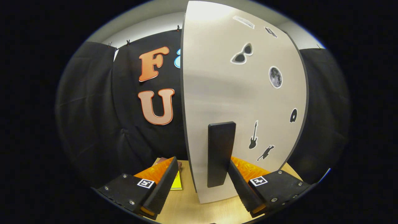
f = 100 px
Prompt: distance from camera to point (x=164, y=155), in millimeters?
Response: 813 millimeters

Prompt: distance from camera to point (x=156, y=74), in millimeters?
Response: 618 millimeters

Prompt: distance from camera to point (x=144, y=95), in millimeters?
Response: 655 millimeters

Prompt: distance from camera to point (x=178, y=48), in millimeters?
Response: 565 millimeters

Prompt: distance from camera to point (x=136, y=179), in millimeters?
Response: 63 millimeters

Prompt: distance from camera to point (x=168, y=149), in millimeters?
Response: 789 millimeters

